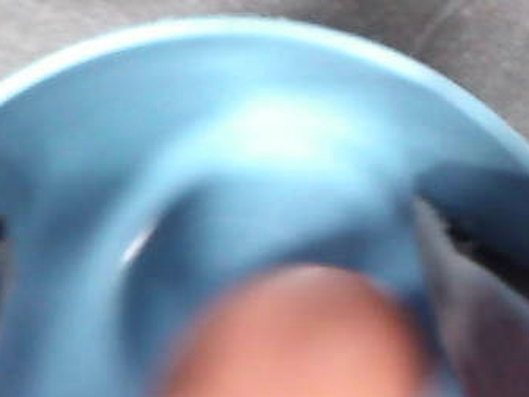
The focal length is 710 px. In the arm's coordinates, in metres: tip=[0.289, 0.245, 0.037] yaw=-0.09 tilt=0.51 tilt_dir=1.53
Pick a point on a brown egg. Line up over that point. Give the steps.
Brown egg: at (307, 353)
Where the gripper would land: (220, 232)
Gap right in the picture ~ 0.015 m
Gap up in the picture ~ -0.018 m
Picture right, in the arm's axes = (cos(yaw), sin(yaw)) = (cos(-0.09), sin(-0.09)) = (0.996, -0.090)
Picture up, in the arm's axes = (-sin(yaw), cos(yaw)) = (0.090, 0.996)
Move = gap right * picture right + gap up * picture up = 0.015 * (0.996, -0.090) + (-0.018) * (0.090, 0.996) = (0.013, -0.019) m
Goal = tip + move = (0.289, 0.245) + (0.013, -0.019) = (0.302, 0.226) m
Distance to move = sqrt(0.013**2 + (-0.019)**2) = 0.023 m
Lined up already (within 0.02 m)? 0.023 >= 0.02, so no
